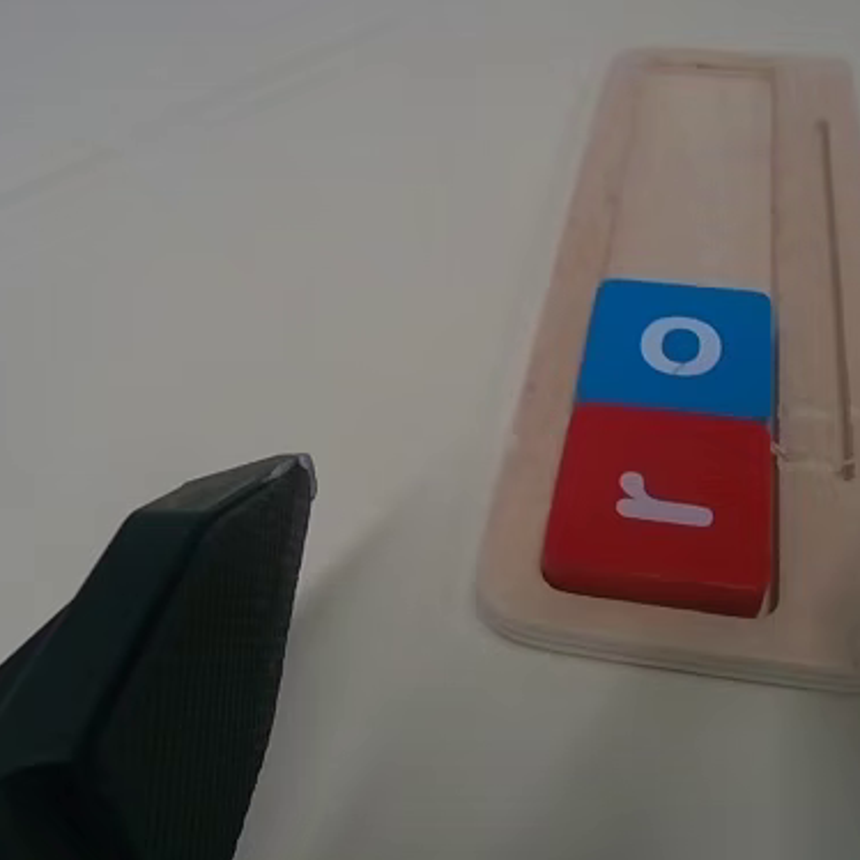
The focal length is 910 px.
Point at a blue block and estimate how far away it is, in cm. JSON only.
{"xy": [670, 346], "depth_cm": 15.5}
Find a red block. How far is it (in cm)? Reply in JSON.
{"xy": [665, 495], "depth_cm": 13.3}
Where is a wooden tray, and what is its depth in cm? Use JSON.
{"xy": [720, 169], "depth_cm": 20.4}
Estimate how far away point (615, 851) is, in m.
0.110
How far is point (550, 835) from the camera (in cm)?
11.1
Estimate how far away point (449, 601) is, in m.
0.135
